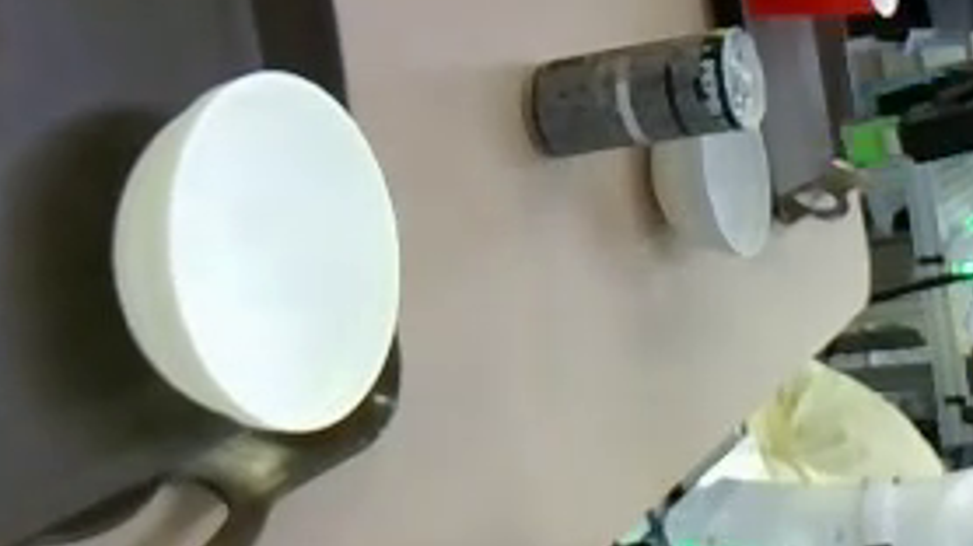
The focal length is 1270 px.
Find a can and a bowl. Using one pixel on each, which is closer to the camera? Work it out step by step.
Can: pixel (680, 85), depth ≈ 59.6 cm
Bowl: pixel (253, 243), depth ≈ 39.2 cm
Comparison: 39.2 < 59.6
Closer: bowl
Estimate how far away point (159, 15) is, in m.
0.413
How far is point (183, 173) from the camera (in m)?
0.344
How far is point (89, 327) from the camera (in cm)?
37.4
